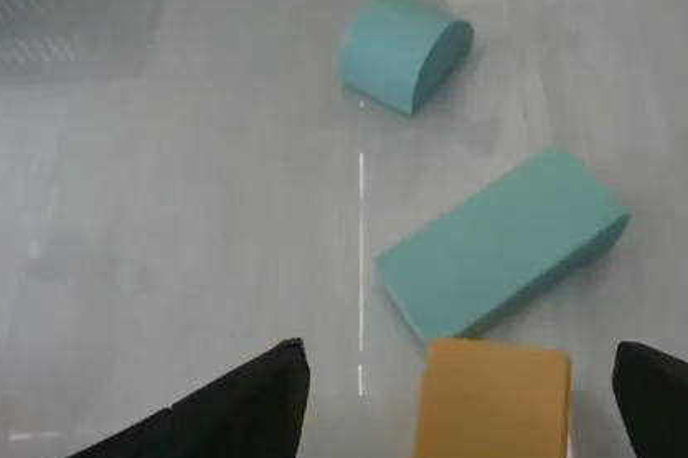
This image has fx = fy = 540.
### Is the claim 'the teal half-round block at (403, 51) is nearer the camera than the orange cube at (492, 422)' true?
no

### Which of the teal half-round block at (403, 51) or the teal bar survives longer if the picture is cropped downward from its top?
the teal bar

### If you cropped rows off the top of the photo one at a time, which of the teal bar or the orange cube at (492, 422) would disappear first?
the teal bar

